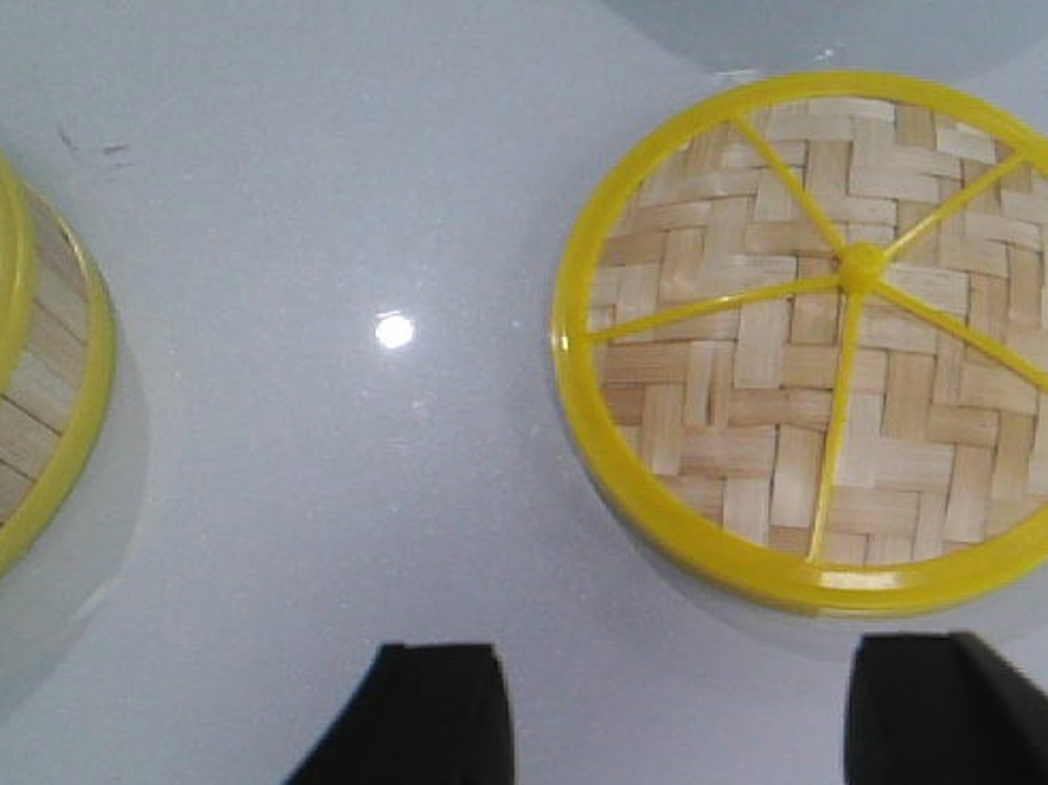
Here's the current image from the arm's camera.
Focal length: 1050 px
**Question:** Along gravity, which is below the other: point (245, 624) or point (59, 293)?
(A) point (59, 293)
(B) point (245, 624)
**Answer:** B

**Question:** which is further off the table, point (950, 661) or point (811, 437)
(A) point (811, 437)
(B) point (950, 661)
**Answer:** B

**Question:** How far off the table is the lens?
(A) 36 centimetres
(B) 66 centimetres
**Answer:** A

